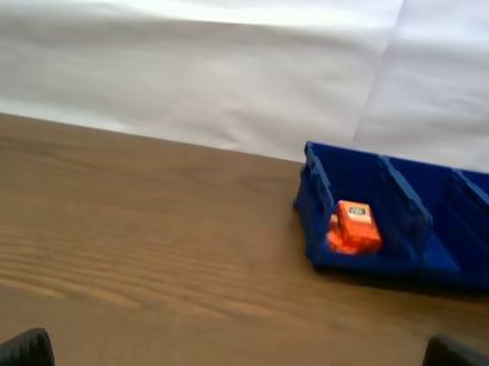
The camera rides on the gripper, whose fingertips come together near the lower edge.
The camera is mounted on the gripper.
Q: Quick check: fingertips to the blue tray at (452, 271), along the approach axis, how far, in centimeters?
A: 25.9
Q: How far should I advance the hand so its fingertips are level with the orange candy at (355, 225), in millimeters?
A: 285
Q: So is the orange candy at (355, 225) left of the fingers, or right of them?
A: right
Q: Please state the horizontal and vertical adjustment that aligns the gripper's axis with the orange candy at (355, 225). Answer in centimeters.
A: right: 11.0, down: 11.3
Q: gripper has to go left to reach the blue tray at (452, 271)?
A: no
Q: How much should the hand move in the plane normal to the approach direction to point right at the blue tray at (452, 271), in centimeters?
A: right: 20.6, down: 14.8
